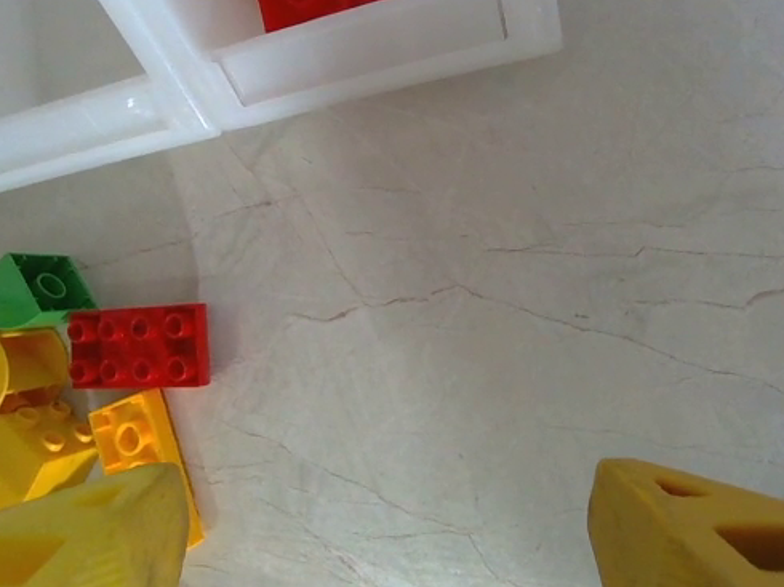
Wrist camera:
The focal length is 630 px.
I want a half-size crop that includes the red lego at (154,346). Which half do I discard, left or right?
1. left
2. right
2.
With 12 o'clock as straight ahead, which is closer to the direction of the yellow brick at (37,450) for a viewer at the camera looking where it looks: 3 o'clock or 9 o'clock?
1. 9 o'clock
2. 3 o'clock
1.
If the photo were rotated 90 degrees clockwise, which would be further right: the red lego at (154,346) or the yellow brick at (37,450)?
1. the red lego
2. the yellow brick
1.
Treated as a south-up map, would the red lego at (154,346) lie to the south of the yellow brick at (37,450)?
1. yes
2. no
1.
